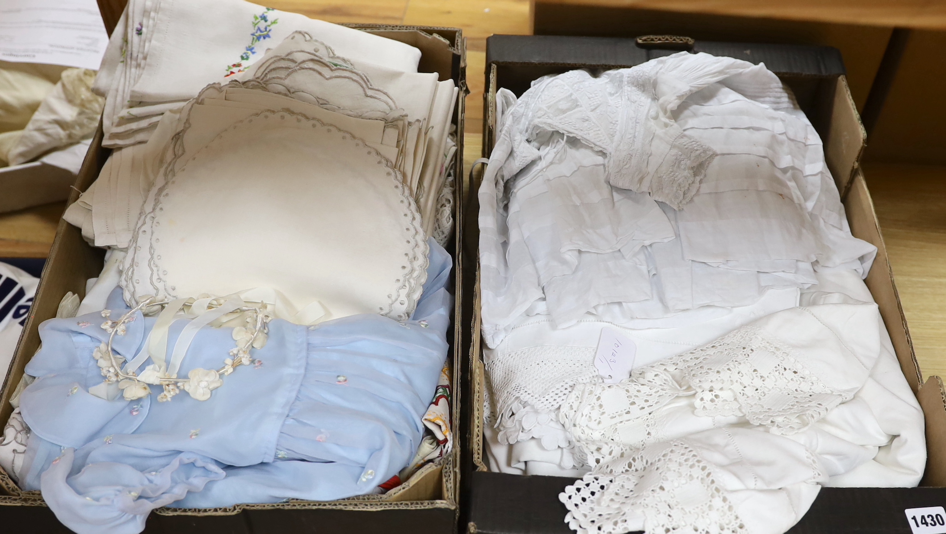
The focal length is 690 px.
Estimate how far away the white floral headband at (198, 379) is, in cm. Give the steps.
Endpoints: (93, 351), (265, 345)
Actual size ≈ 19.4 cm
Apparent size = √((265 − 93)² + (351 − 345)²) = 172 px
Depth = focal length × actual size / apparent size = 690 × 19.4 / 172 = 77.8 cm
